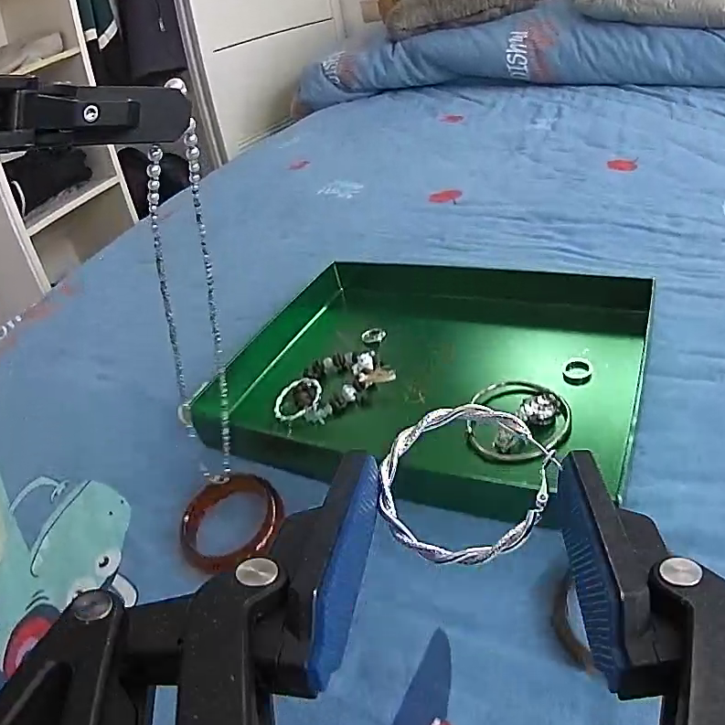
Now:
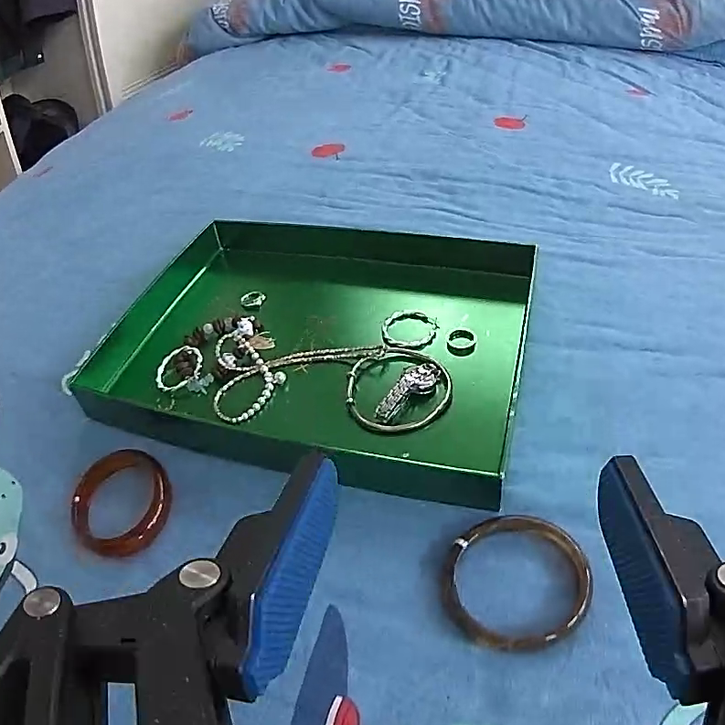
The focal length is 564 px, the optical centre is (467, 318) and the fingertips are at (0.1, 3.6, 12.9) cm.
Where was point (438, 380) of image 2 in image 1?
[557, 411]
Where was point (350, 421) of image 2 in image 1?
[469, 451]
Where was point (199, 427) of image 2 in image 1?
[316, 454]
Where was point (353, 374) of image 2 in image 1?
[472, 405]
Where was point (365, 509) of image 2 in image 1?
[480, 535]
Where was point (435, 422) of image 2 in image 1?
[555, 451]
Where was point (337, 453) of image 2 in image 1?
[453, 477]
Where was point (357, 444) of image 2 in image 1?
[476, 472]
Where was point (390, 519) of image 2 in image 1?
[506, 545]
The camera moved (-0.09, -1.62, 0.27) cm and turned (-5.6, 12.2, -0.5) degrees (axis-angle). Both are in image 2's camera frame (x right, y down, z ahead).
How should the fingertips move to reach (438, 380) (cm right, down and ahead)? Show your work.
Match in image 1: (557, 411)
Lens distortion: small
Corrected for the turn = (557, 411) rotated by (5.6, -12.2, 0.5) degrees = (435, 354)
Shift in y = 354 - 380 = -26 px
Pixels from centre = 354 - 318 = 36 px
Depth = (focal length * move down - pixels from centre * move ahead) / shift = (564 * (-1.62) - 36 * 0.27) / (-26) = (-913.68 - 9.72) / (-26) = -923.4 / (-26) = 35.5 cm
Right of the camera = (x - centre x) * depth / focal length = (438 - 467) * 35.5 / 564 = -1.8 cm
Down from the camera = (y - centre y) * depth / focal length = (380 - 318) * 35.5 / 564 = 3.9 cm
Offset = (right, down, depth) - fingertips = (-1.8, 3.9, 35.5) - (0.1, 3.6, 12.9) = (-1.9, 0.3, 22.6) cm
Is that point where the fingertips would close? no
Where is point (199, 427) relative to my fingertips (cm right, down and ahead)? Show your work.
Match in image 1: (316, 454)
Lens distortion: too large to triangulate
Depth ~ 30.3 cm
Right of the camera ~ -15.9 cm
Down from the camera ~ 6.5 cm
Offset = (right, down, depth) - fingertips = (-15.9, 6.5, 30.3) - (0.1, 3.6, 12.9) = (-16.0, 2.9, 17.4) cm
Is that point where the fingertips would close? no
